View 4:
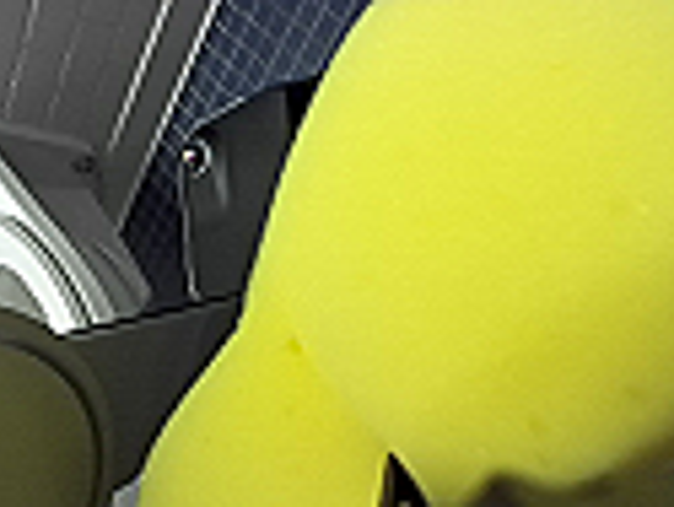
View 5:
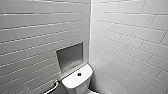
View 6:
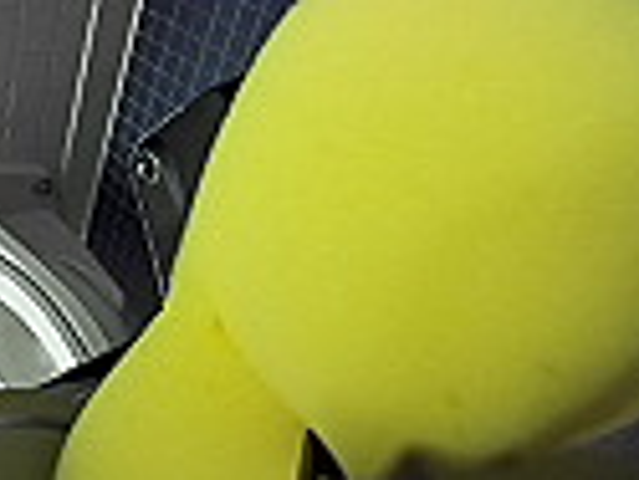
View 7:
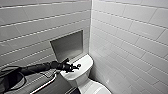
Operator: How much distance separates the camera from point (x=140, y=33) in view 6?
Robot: I'd say 983 millimetres.
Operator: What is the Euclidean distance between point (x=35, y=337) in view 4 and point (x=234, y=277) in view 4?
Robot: Around 524 millimetres, point to point.
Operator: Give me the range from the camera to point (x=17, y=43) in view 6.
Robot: That's 890 millimetres.
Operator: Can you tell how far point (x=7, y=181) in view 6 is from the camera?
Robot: It's roughly 920 millimetres from the lens.
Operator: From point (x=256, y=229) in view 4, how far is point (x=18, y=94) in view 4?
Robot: I'd say 636 millimetres.
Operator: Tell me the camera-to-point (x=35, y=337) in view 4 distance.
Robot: About 172 millimetres.
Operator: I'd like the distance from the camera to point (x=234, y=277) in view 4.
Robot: Roughly 694 millimetres from the viewpoint.
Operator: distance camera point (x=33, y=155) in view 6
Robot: Looks like 984 millimetres.
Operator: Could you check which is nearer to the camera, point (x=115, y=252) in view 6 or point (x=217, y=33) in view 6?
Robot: Closer: point (x=217, y=33) in view 6
